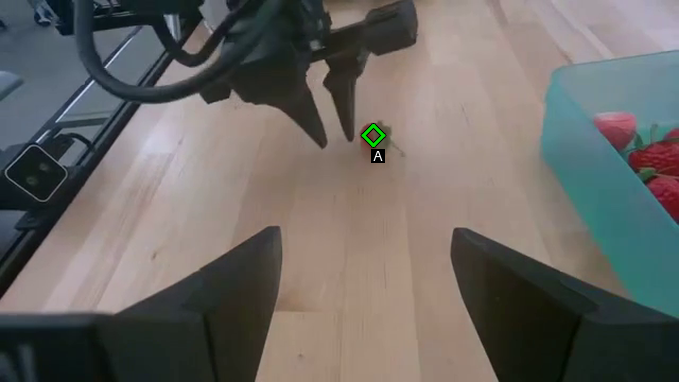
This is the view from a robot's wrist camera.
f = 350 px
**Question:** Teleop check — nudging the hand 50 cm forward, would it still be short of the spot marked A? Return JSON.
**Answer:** {"value": false}

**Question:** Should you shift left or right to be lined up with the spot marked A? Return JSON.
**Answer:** {"value": "right"}

